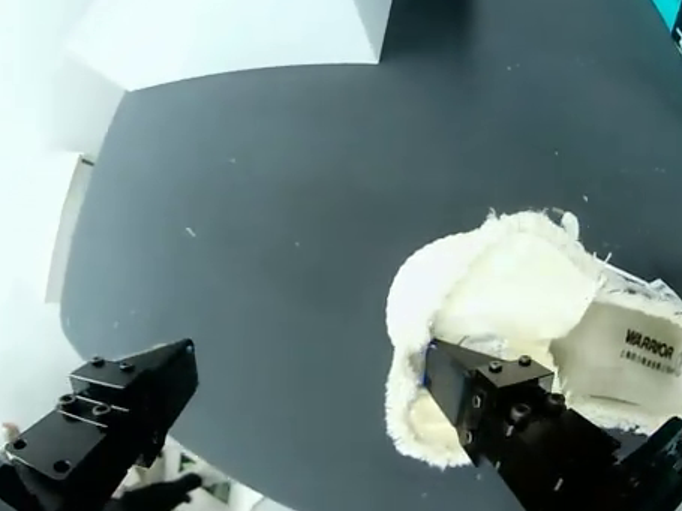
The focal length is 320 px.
For the log: distance between the point at column 495, row 50 and the point at column 326, row 309?
1. 25.8 cm
2. 10.3 cm
3. 6.5 cm
4. 16.3 cm
-> 1.
For the log: distance between the point at column 363, row 99 and the point at column 56, row 99?
1. 198.3 cm
2. 114.9 cm
-> 2.
For the log: distance between the point at column 225, row 140 and the point at column 173, row 412?
1. 37.9 cm
2. 25.4 cm
-> 2.
Compare the depth of the point at column 56, row 99 and the point at column 363, row 99. Which is farther?
1. the point at column 56, row 99
2. the point at column 363, row 99
-> 1.
How much depth separates the point at column 390, row 474 from the point at column 225, row 140?
1. 8.3 cm
2. 17.2 cm
3. 35.6 cm
4. 4.0 cm
-> 1.
What's the depth of the point at column 495, row 50 in this frame?
1. 20.8 cm
2. 10.6 cm
-> 1.
